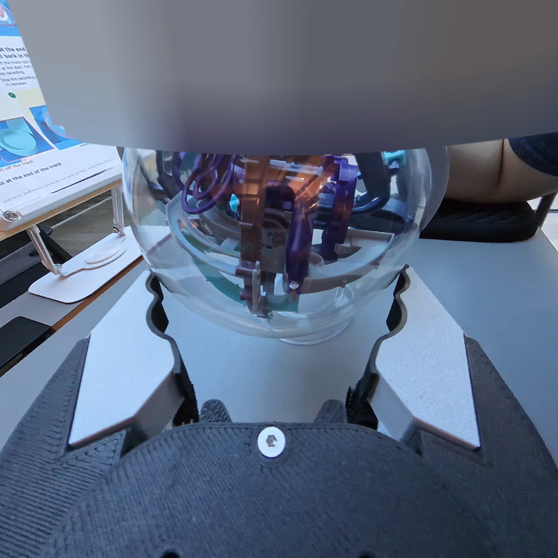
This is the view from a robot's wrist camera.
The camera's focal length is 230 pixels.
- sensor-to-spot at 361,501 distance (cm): 4.2
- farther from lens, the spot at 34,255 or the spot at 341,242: spot at 34,255
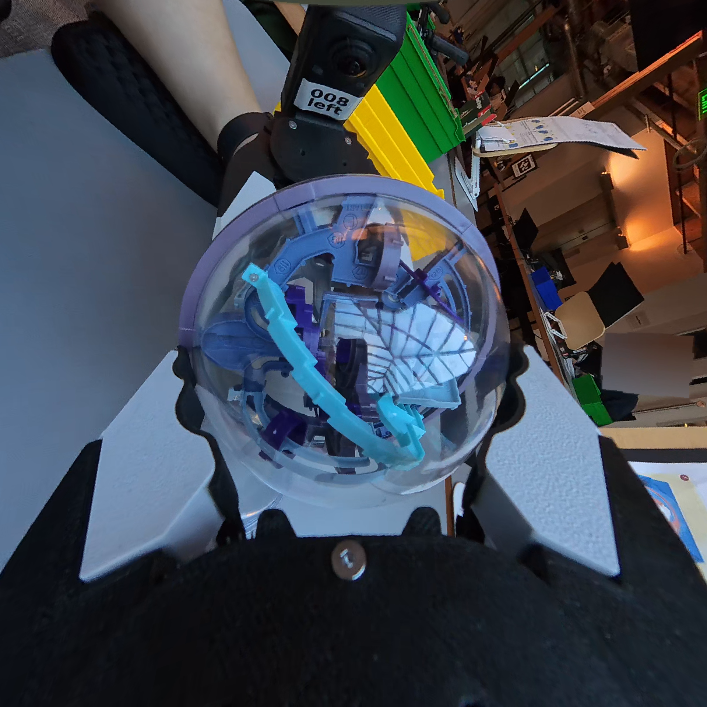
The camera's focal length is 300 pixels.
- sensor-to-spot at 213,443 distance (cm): 7.6
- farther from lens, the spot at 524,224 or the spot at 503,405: spot at 524,224
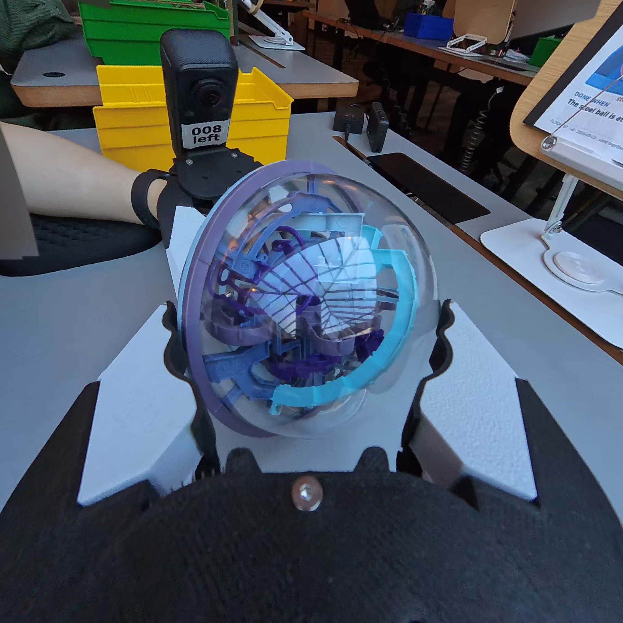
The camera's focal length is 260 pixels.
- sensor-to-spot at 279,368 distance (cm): 12.3
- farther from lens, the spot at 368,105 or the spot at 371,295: spot at 368,105
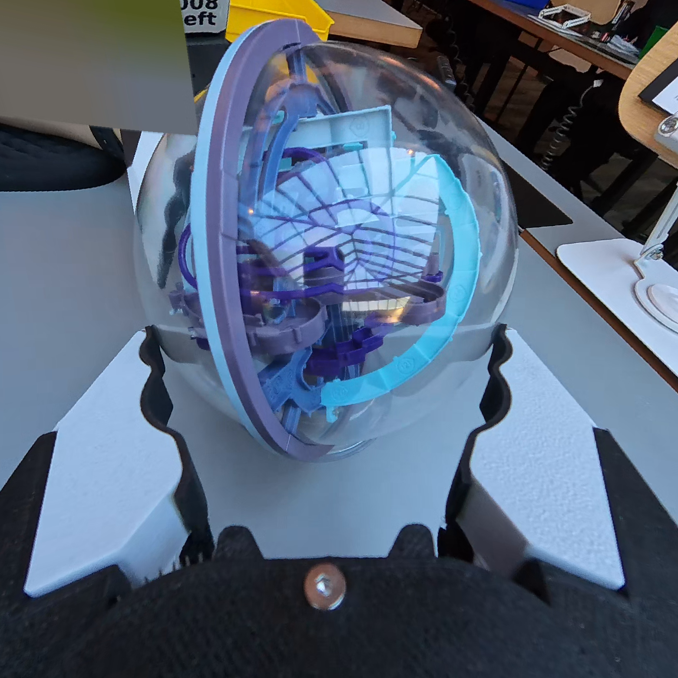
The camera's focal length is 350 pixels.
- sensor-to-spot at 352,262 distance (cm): 10.3
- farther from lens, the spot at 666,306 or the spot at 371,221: spot at 666,306
